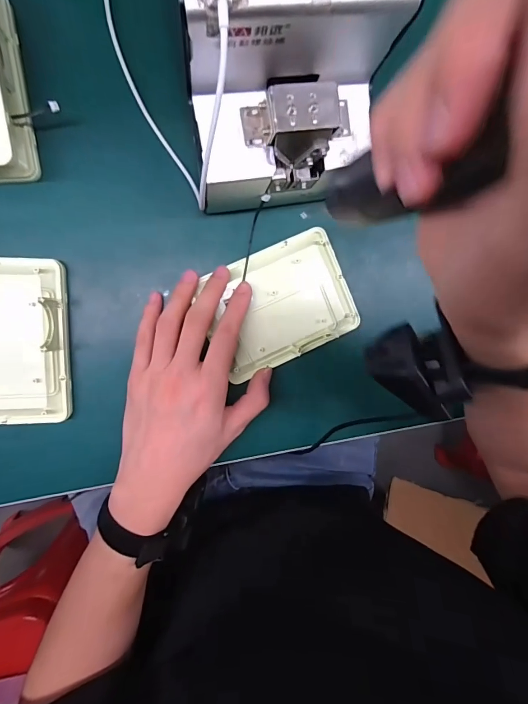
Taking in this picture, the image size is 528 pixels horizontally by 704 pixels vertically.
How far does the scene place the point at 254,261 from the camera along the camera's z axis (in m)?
0.31

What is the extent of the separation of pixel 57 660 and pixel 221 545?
0.16 m

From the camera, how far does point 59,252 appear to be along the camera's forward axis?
299 millimetres

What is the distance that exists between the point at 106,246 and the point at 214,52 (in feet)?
0.53

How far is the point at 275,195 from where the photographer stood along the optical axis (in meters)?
0.28

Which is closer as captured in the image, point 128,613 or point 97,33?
point 97,33

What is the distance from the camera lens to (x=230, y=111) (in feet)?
0.77

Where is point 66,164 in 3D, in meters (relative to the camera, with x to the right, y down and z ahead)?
(-0.160, -0.153, 0.292)

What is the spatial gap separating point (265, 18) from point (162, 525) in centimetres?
34.2

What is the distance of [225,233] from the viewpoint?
1.050 ft

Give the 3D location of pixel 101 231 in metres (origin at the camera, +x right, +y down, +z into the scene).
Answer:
(-0.137, -0.102, 0.303)

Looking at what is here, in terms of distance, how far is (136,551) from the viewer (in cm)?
28.6

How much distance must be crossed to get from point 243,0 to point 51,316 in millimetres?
244

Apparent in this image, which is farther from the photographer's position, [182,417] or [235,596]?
[235,596]

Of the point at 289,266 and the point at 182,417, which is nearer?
the point at 182,417

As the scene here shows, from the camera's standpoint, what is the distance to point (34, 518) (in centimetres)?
97.7

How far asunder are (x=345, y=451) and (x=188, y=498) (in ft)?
0.86

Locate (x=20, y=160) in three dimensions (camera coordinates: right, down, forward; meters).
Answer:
(-0.188, -0.148, 0.278)

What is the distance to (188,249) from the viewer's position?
0.32 meters

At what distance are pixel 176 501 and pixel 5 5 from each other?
1.318 ft

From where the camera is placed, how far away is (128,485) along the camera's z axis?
0.960 feet
